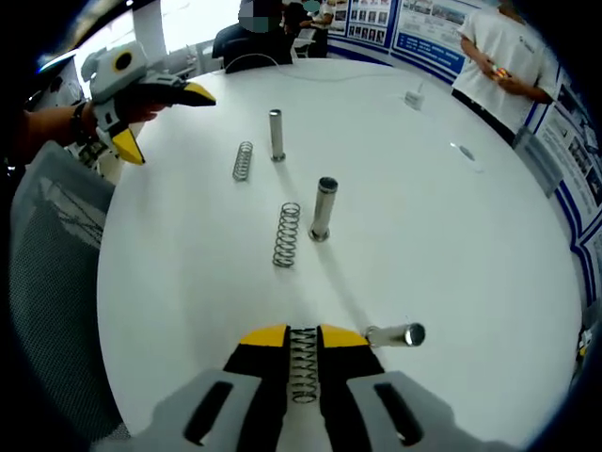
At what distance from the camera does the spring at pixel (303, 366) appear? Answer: 10.9 centimetres
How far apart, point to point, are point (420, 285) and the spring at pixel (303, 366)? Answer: 11.1 centimetres
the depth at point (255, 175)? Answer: 19.2 centimetres
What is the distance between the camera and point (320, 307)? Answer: 13.1 centimetres
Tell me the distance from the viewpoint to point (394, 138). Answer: 24.7 centimetres
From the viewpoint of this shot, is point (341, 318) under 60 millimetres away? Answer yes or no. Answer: no
